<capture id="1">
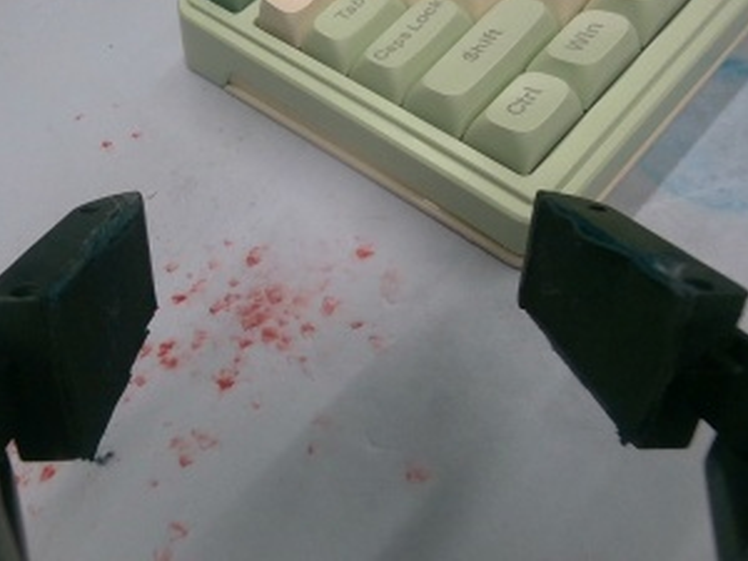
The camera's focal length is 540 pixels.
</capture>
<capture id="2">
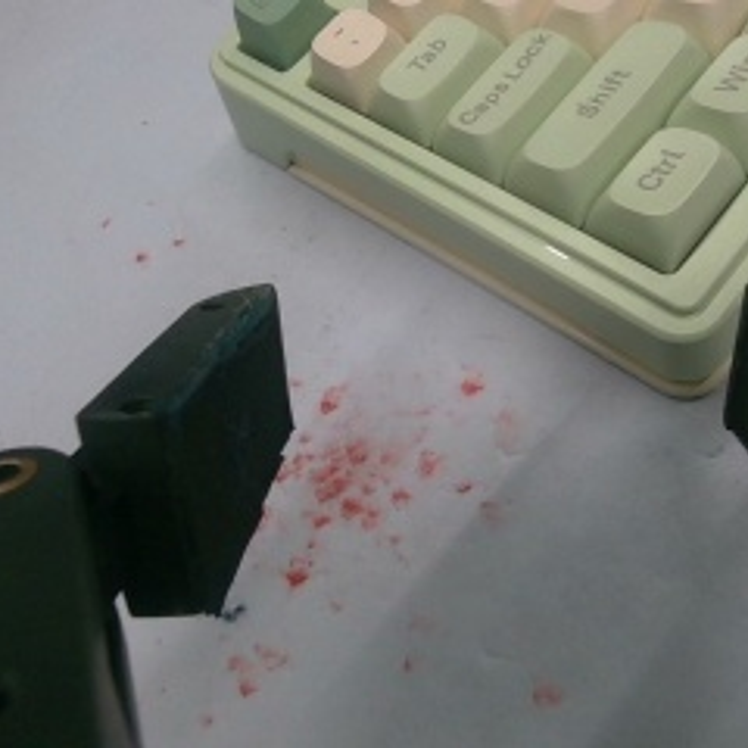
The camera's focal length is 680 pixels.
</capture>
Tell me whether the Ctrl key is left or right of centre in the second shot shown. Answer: Right
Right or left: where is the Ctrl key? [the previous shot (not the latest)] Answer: Right
